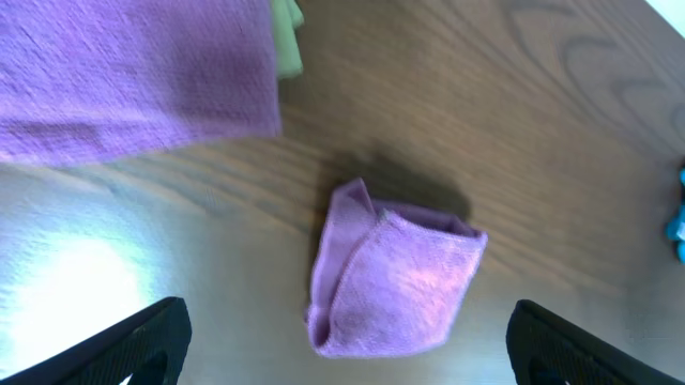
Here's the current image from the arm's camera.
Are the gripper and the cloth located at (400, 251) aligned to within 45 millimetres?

no

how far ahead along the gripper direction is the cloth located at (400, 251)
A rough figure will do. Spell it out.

one hundred twenty-eight millimetres

